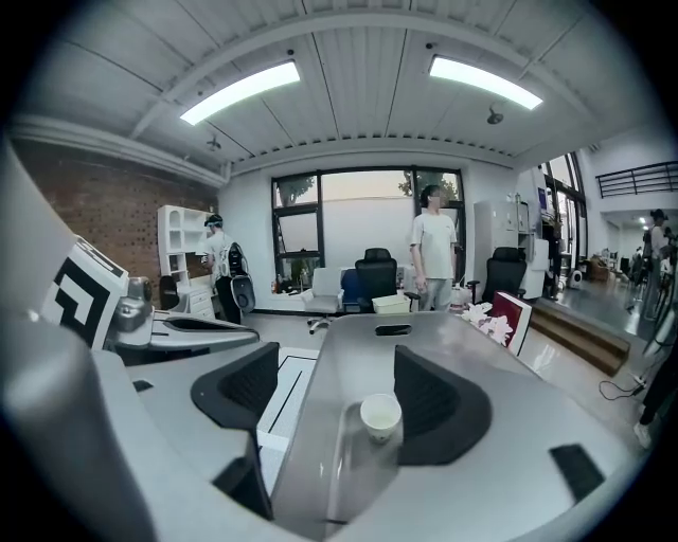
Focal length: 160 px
Please identify which of point [377, 130] and point [391, 239] is nearest the camera. point [377, 130]
Which one is more in the foreground, point [333, 158] or point [311, 251]? point [333, 158]
what depth is point [380, 143] at
Measure in feet. around 6.7 feet
I want to know how far point [290, 203] is from the camera. Measure in feet. around 9.2 feet
Along the viewing direction, how far away is point [456, 166] (feet)? around 7.1 feet
Point [377, 130] is how far from point [333, 158] (feet)? around 2.7 feet
How far is point [290, 203] from point [311, 251] (feet)? around 3.3 feet
